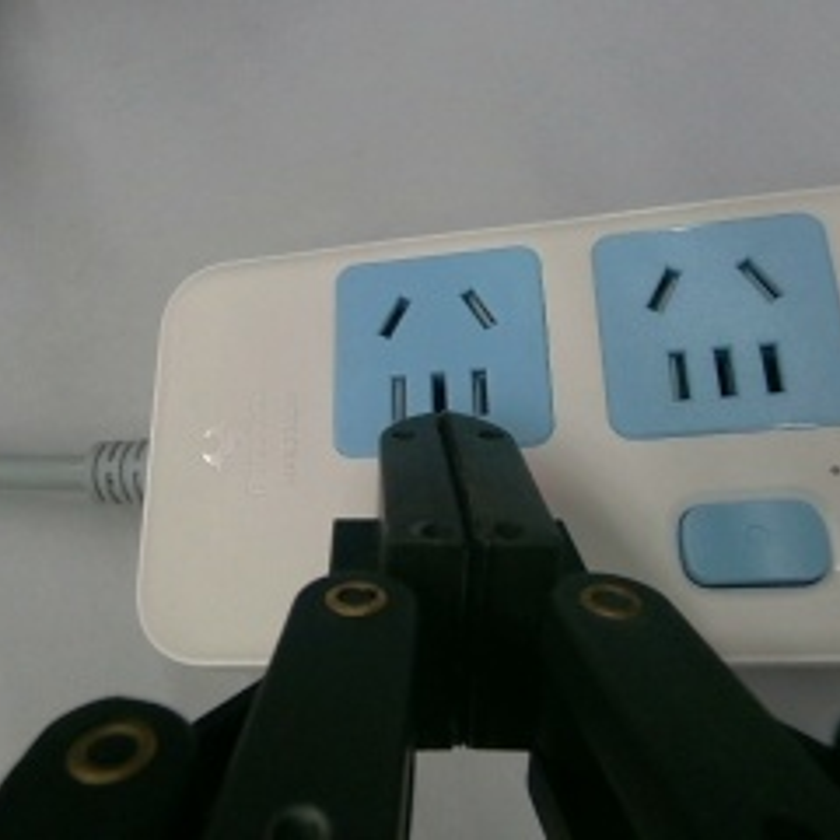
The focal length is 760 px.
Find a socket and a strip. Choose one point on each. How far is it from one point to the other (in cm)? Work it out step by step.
Socket: at (435, 334), depth ≈ 12.3 cm
Strip: at (236, 526), depth ≈ 12.1 cm
Difference in the image plane ≈ 4.4 cm
Depth difference = 12.3 - 12.1 = 0.2 cm
Total distance = √(difference in the image plane² + depth difference²) = √(4.4² + 0.2²) = 4.4 cm
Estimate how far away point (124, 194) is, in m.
0.188
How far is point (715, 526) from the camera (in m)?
0.104
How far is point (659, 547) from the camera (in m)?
0.105
